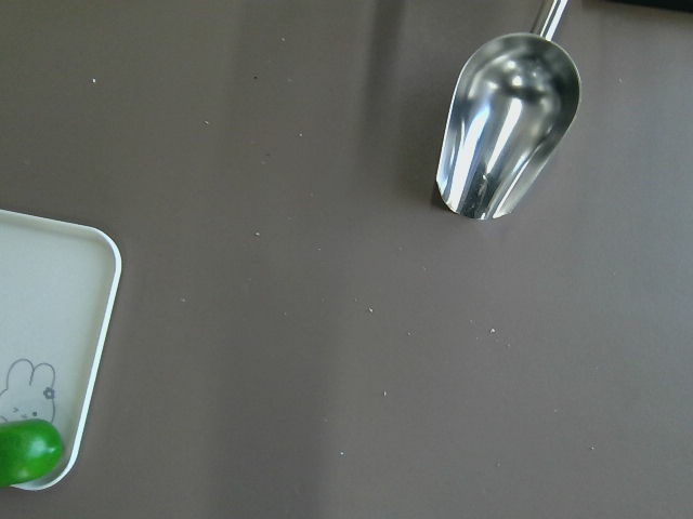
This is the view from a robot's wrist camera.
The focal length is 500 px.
distance from pixel (614, 377) to pixel (78, 198)? Use meters. Leave out the unit.
Answer: 0.487
what depth is pixel (319, 429) at
Use meters. Leave out the unit.
Answer: 0.417
Measure how far pixel (330, 304) and pixel (447, 150) are from each other. Use meters. Leave out the unit.
Answer: 0.162
